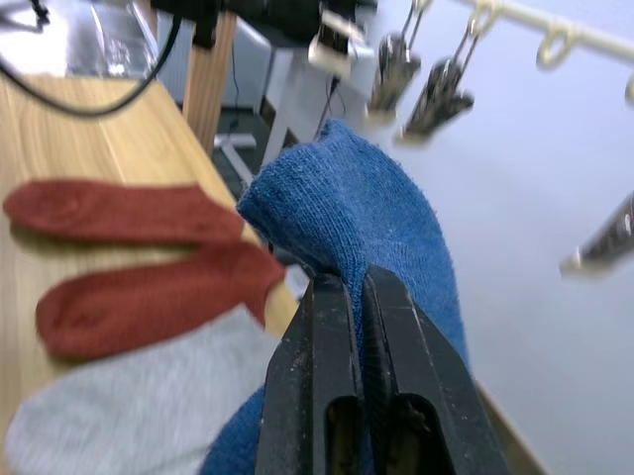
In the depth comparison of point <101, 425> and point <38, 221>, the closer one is point <101, 425>.
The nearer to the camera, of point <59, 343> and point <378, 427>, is point <378, 427>.
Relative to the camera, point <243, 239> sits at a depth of 37.2 centimeters.
